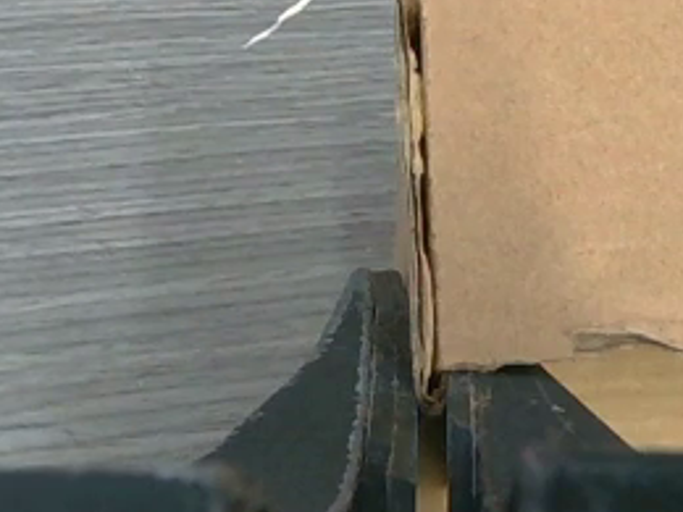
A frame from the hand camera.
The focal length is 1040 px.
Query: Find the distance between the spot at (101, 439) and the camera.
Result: 20.3 cm.
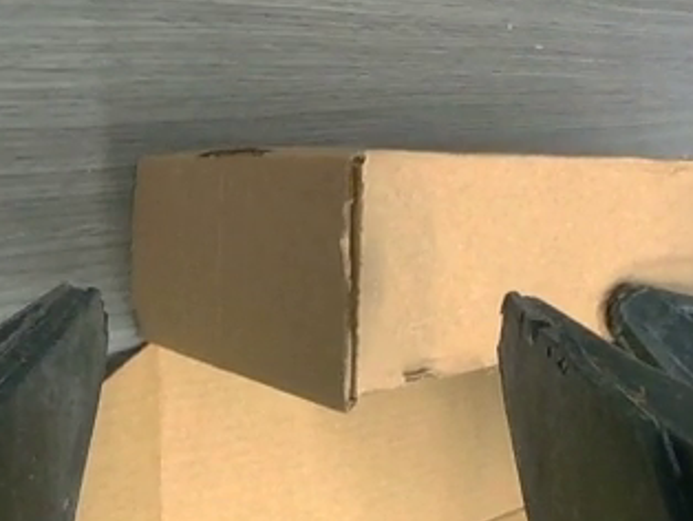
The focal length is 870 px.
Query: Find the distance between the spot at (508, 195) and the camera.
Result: 20.1 cm.
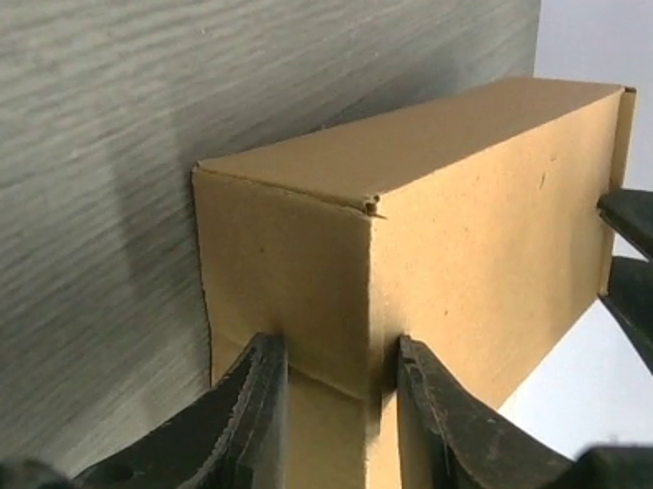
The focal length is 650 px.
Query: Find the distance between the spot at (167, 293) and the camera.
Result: 14.8 cm.
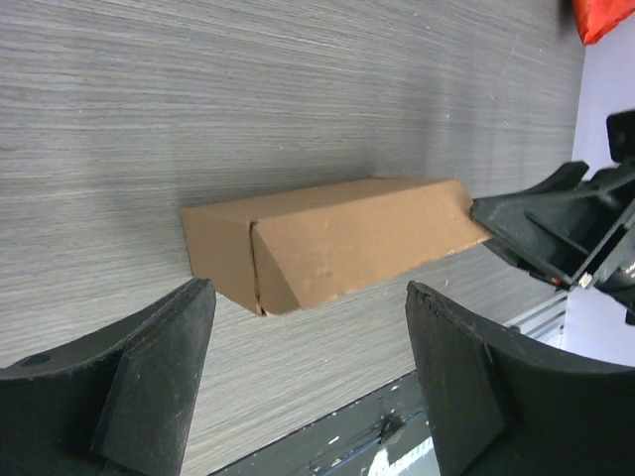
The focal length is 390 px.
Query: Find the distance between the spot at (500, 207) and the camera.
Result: 26.6 cm.
